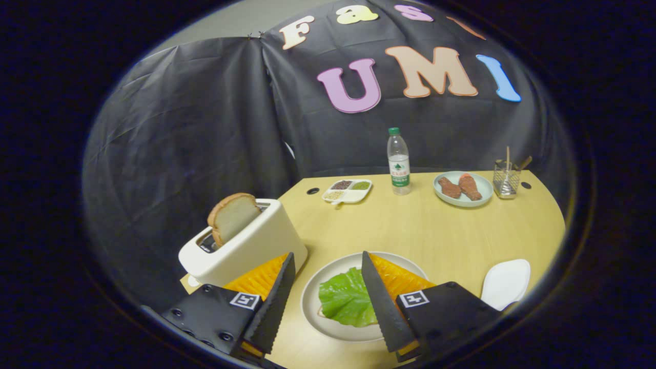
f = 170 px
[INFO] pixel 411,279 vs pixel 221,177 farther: pixel 221,177
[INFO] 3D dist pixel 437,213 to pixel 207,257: 51.9 cm
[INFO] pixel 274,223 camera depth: 26.6 cm
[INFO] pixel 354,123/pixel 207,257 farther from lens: pixel 354,123
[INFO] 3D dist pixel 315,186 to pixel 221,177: 48.6 cm
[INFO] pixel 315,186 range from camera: 79.7 cm
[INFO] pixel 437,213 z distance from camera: 39.6 cm
